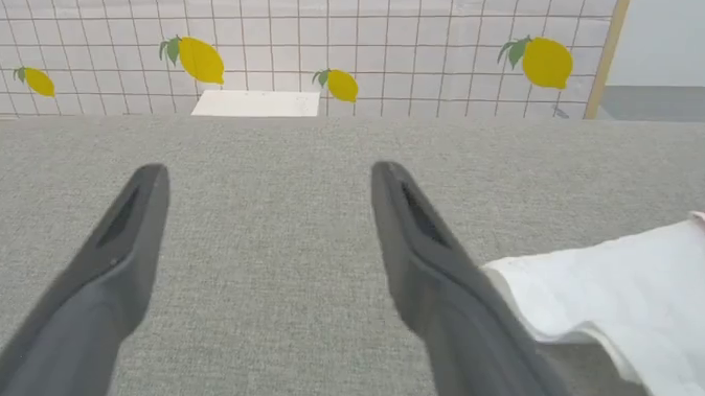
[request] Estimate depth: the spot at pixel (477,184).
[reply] 33.6 centimetres
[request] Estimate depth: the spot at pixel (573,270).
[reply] 26.9 centimetres
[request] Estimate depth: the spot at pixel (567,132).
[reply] 41.2 centimetres
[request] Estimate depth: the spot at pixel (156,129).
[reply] 39.5 centimetres
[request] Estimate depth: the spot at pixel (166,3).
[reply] 81.6 centimetres
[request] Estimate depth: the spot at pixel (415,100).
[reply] 94.6 centimetres
